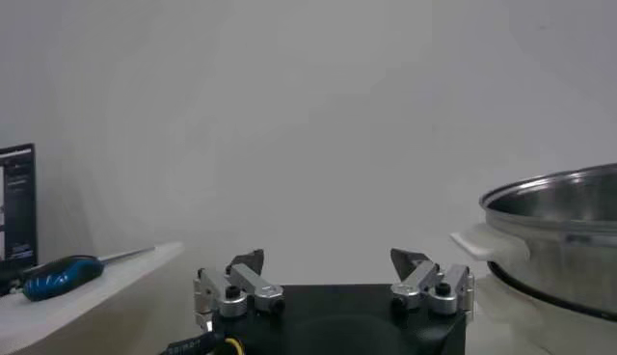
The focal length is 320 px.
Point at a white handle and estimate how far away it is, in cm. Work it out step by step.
Position in the image: (492, 245)
Endpoints: (460, 232), (523, 260)
Size in the image = √((523 − 460)² + (260 − 232)²) = 69 px
Real size ≈ 6.9 cm
Distance = focal length × real size / size in the image = 320 × 6.9 / 69 = 32.0 cm
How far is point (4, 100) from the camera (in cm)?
67.2
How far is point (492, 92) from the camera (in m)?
0.58
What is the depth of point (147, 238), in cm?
66.1
